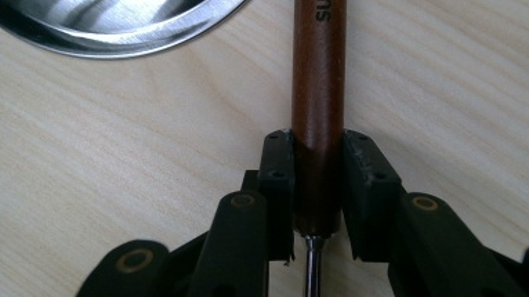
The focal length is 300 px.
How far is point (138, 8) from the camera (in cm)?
11.4
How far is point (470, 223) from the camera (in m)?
0.109
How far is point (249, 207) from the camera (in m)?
0.068
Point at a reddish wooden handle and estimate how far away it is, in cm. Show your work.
Pixel: (321, 155)
Edges: (293, 100), (343, 101)
Apparent size = √((343 - 293)² + (101 - 100)²) = 50 px
Real size ≈ 1.4 cm
Depth = focal length · real size / apparent size = 300 · 1.4 / 50 = 8.4 cm
